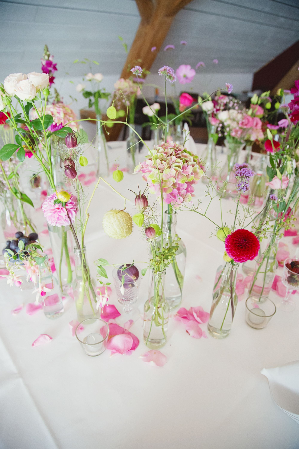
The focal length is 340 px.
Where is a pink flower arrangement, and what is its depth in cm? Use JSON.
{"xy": [171, 172], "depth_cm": 60.1}
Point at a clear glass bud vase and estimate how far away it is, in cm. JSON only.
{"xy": [175, 259], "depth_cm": 80.4}
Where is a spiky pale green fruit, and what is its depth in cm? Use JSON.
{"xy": [117, 223], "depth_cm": 61.8}
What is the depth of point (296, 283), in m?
0.822
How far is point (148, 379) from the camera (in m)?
0.710
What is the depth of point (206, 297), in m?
0.901
